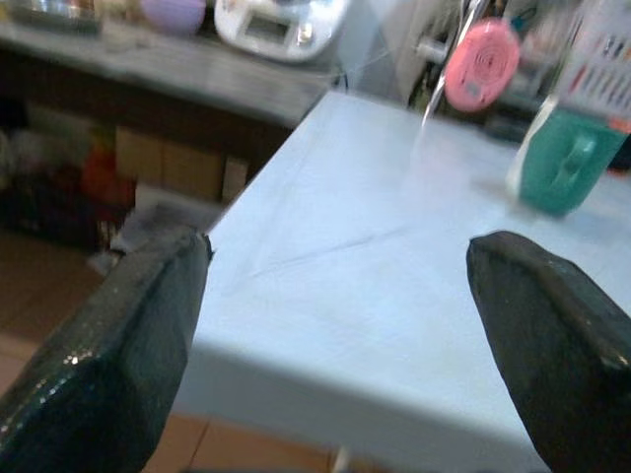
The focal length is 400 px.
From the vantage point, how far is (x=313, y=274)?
0.201 meters

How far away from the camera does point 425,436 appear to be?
14.7cm

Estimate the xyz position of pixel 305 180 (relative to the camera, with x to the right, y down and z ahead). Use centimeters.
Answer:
(-0.9, -4.0, 31.7)

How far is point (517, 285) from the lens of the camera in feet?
0.261

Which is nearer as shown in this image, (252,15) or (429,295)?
(429,295)

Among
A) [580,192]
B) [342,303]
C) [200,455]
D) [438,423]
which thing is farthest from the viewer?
[200,455]

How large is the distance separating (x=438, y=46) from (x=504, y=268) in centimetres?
89.0

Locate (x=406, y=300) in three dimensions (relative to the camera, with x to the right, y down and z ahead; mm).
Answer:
(46, 35, 201)

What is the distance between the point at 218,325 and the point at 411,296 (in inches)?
3.97

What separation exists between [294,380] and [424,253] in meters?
0.136

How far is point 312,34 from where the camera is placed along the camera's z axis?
2.733 feet

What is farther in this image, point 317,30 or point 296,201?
point 317,30

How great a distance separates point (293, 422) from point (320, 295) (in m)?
0.056

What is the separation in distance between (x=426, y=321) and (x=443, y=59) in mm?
796

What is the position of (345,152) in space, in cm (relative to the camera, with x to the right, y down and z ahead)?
(3.1, -8.3, 41.8)

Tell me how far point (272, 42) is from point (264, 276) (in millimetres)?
777

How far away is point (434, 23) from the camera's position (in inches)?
36.27

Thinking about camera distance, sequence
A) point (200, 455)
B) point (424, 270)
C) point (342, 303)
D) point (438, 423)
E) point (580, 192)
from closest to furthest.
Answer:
point (438, 423)
point (342, 303)
point (424, 270)
point (580, 192)
point (200, 455)

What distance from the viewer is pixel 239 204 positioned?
248 mm

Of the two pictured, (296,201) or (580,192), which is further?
(580,192)

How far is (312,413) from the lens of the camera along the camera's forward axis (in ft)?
0.493

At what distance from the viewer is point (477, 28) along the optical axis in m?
0.700

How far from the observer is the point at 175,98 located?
0.545 m
